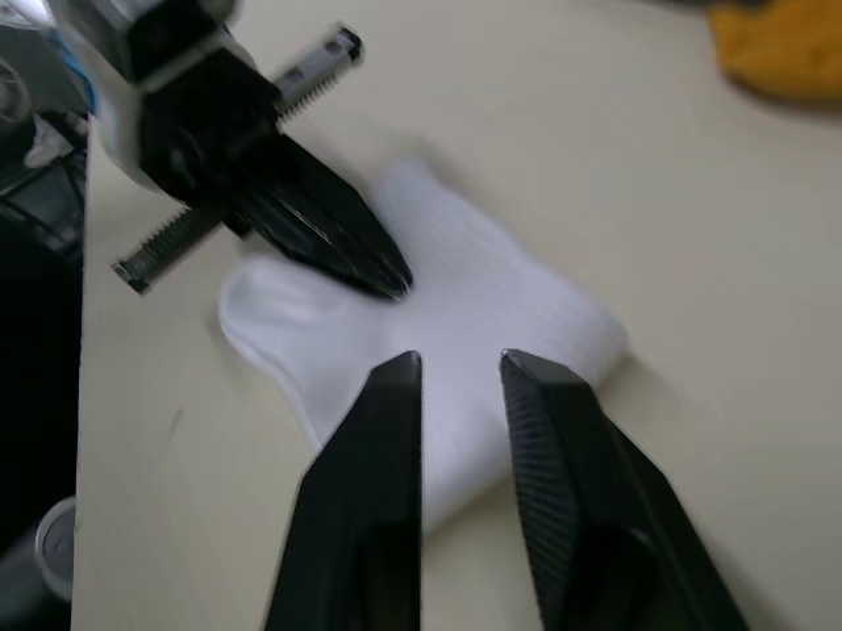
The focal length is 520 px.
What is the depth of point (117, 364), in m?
0.219
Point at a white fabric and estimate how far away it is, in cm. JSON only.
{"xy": [483, 299], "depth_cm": 16.2}
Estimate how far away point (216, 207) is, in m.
0.195
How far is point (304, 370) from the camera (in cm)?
16.3
